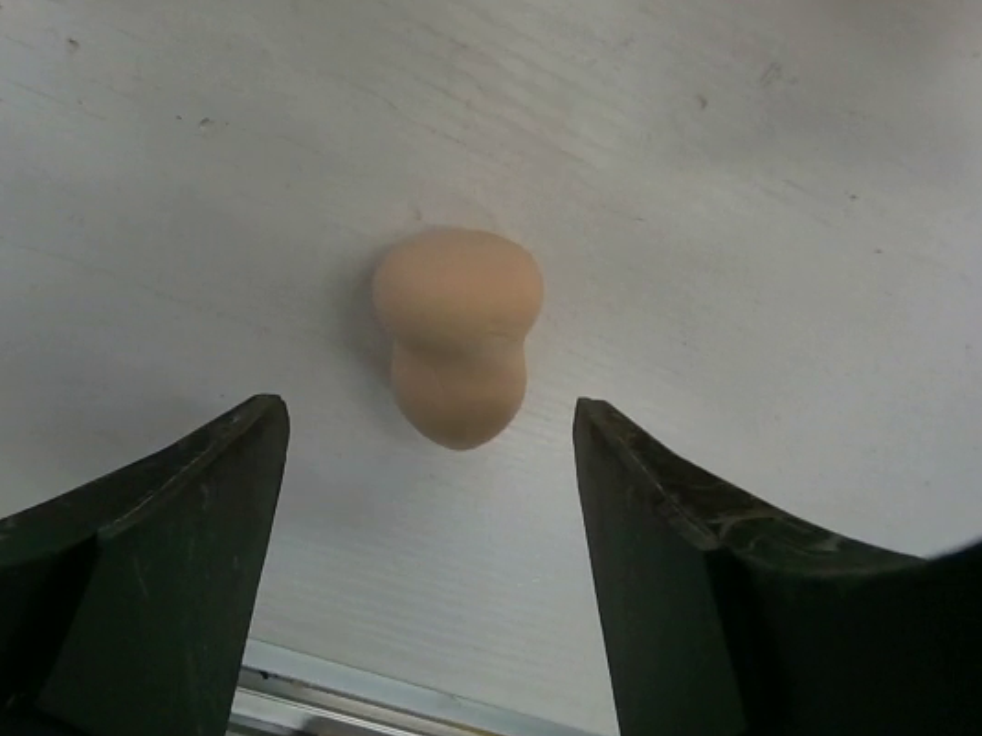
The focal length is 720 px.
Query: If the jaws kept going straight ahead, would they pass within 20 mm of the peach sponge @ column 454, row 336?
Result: Yes.
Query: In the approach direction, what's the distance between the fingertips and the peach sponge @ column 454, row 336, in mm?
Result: 17
